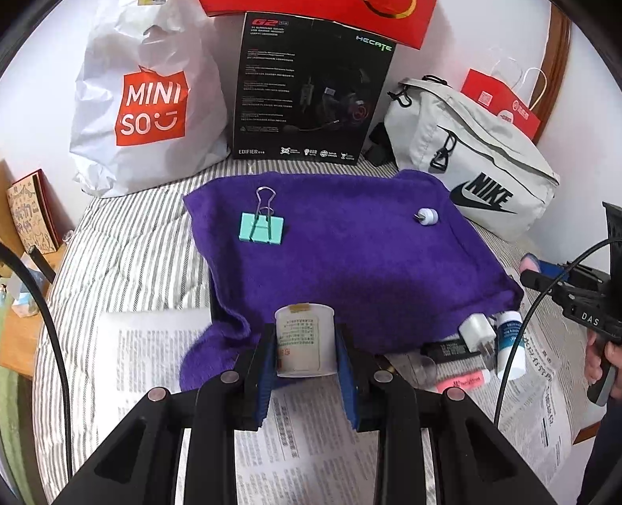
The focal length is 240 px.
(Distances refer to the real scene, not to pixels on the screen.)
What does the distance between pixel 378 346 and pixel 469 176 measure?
31.4 cm

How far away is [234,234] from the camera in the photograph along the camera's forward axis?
0.234 m

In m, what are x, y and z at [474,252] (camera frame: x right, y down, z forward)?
(0.226, -0.004, 0.281)

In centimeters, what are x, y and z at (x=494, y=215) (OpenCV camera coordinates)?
(32.7, -7.2, 34.2)

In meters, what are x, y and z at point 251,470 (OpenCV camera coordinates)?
(-0.039, 0.145, 0.110)

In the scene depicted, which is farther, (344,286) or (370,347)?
(344,286)

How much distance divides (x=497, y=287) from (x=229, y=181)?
34.9 cm

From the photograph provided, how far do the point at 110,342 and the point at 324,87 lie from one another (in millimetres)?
387

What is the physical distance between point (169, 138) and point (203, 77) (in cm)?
8.0

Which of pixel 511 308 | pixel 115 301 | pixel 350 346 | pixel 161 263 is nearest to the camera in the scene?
pixel 350 346

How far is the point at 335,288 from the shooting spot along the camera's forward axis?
0.221 meters

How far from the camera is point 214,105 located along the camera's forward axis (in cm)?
24.9

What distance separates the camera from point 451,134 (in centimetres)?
30.0

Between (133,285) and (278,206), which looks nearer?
(133,285)

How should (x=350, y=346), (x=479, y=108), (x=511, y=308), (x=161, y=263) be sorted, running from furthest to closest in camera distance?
(x=479, y=108)
(x=511, y=308)
(x=161, y=263)
(x=350, y=346)

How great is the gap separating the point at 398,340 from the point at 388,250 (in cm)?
10.9

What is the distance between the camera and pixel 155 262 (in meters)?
0.207

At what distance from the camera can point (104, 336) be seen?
0.142 m

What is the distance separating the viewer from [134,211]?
0.246 metres

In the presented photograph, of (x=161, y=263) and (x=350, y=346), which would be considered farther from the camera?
(x=161, y=263)

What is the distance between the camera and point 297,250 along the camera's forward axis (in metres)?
0.243

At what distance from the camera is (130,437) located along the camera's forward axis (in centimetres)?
3.9

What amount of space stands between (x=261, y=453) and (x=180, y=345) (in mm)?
102
